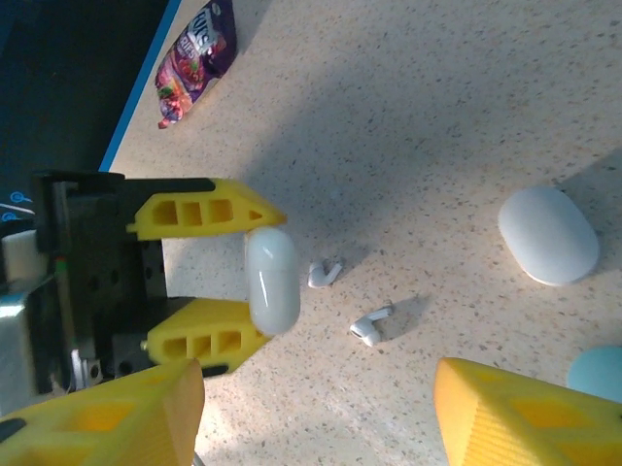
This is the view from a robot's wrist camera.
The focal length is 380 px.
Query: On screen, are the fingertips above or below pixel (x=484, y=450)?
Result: above
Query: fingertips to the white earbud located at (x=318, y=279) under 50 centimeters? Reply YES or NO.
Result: YES
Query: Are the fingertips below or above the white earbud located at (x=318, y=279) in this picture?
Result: below
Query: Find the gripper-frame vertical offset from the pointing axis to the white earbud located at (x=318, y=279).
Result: down 9.7 centimeters
